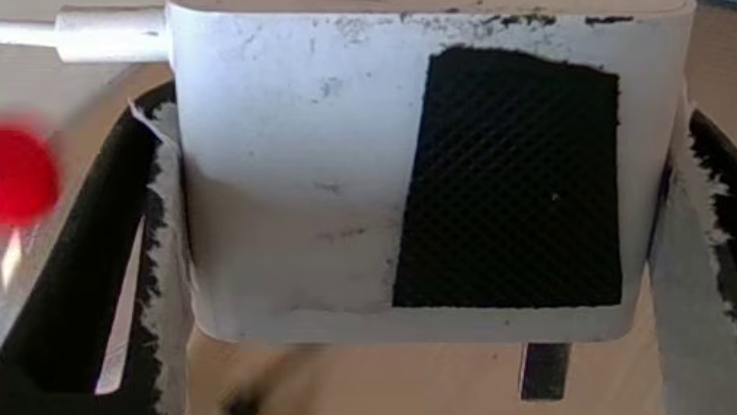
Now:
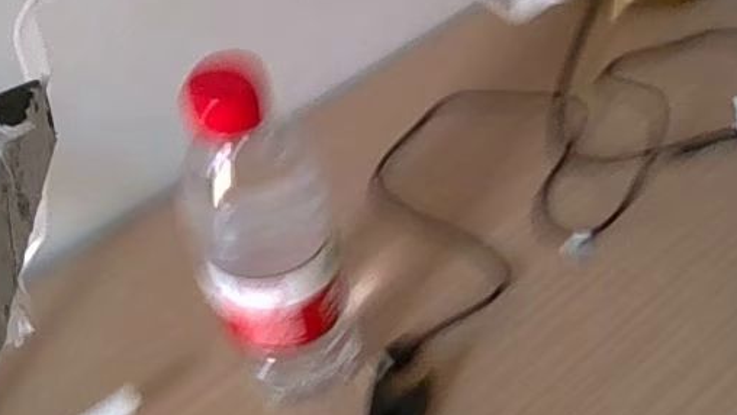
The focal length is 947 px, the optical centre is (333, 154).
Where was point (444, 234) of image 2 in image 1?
hidden
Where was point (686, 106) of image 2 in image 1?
hidden
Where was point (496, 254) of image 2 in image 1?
hidden
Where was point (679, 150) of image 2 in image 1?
hidden
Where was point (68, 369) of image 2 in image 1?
out of view
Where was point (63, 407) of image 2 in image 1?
out of view
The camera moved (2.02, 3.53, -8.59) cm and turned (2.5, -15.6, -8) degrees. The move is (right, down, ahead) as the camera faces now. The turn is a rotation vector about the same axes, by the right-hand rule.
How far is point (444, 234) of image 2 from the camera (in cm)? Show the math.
Match in image 1: hidden, so can't triangulate
Depth by eye ≈ 62.8 cm
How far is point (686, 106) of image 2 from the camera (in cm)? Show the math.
Match in image 1: hidden, so can't triangulate
Depth by eye ≈ 68.1 cm
